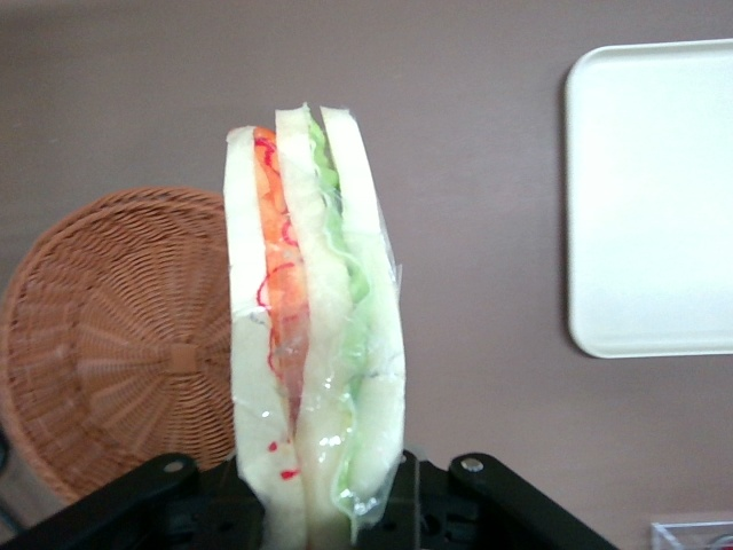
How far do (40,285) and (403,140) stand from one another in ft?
1.081

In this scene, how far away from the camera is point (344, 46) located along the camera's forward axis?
0.388m

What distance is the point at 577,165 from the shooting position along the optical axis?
15.16 inches

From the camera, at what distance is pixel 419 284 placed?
15.75 inches

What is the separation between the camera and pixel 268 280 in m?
0.104

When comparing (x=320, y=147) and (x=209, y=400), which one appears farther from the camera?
(x=209, y=400)

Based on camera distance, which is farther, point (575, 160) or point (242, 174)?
point (575, 160)

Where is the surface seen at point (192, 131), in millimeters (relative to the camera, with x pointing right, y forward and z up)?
(-159, 397, 135)

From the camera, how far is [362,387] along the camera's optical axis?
10.0 centimetres

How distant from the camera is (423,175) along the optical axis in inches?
15.48

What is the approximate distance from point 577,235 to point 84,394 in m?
0.465

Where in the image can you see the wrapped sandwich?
(313, 334)

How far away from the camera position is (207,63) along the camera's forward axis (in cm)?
39.3

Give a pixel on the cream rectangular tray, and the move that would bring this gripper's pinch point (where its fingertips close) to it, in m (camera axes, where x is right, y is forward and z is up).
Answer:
[653,195], offset (0.259, 0.221, 0.127)

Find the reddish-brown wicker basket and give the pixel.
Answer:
(116, 338)

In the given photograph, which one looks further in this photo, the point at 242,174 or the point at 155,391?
the point at 155,391

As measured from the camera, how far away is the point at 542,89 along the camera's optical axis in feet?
1.260

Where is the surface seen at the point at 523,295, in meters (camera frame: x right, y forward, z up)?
(0.138, 0.397, -0.012)

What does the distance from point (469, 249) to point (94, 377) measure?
357mm

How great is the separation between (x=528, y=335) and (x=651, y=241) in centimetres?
13.4
